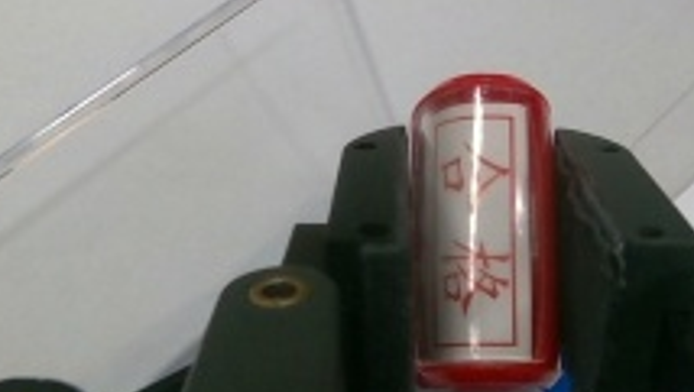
If I'm looking through this camera, how far away is the red-ended stamp located at x=481, y=234? Roughly is fine. Tell me briefly.
Answer:
10 centimetres.
What distance is point x=137, y=357 from the camera at? Roughly is fine. Tell me briefly.
Answer:
It's roughly 23 centimetres from the lens.
Which is the far one, point x=488, y=157 or point x=637, y=53? Tell me briefly.
Answer:
I think point x=637, y=53.
Point x=147, y=17 is further than point x=102, y=280 by how much? Roughly is fine. Tell me briefly.
Answer:
Point x=147, y=17 is farther by 6 centimetres.
From the camera, how far is point x=345, y=289? Roughly is fine. Tell me briefly.
Answer:
Around 9 centimetres.
Camera-to-point x=494, y=192 range? Roughly is fine. Tell me briefly.
Answer:
That's 10 centimetres.
Length of the straight line joining the red-ended stamp located at x=481, y=234 and point x=102, y=280? Roughly is fine. Tell me briefly.
Answer:
Somewhere around 18 centimetres.
